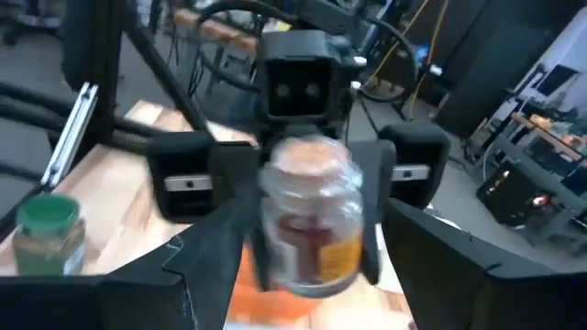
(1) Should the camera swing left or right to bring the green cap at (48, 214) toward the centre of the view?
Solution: left
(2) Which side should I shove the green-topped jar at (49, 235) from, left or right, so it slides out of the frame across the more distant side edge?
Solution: left
